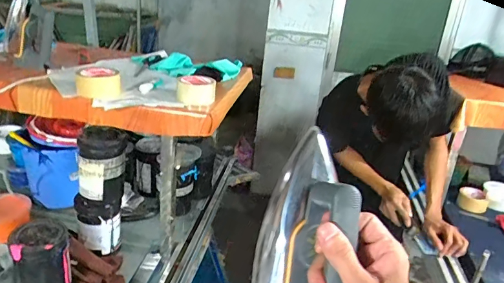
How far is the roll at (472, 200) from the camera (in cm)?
137.6
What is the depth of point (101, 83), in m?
0.905
